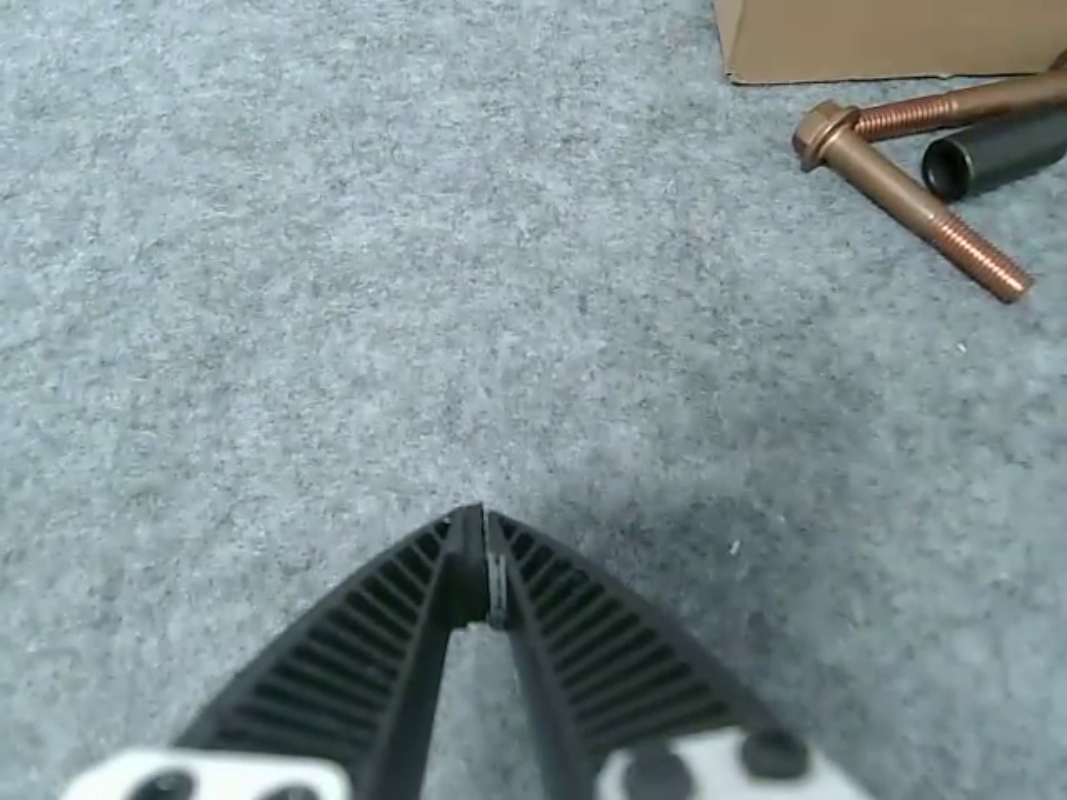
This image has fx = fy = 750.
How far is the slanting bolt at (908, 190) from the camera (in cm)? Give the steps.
Physical span ≈ 6.7 cm
Endpoints: (803, 120), (1012, 260)
Span in the image = √((1012 − 803)² + (260 − 120)²) = 252 px
Distance = focal length × physical span / span in the image = 750 × 6.7 / 252 = 19.9 cm
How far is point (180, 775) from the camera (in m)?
0.069
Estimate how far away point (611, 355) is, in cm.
19.6
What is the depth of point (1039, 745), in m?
0.151
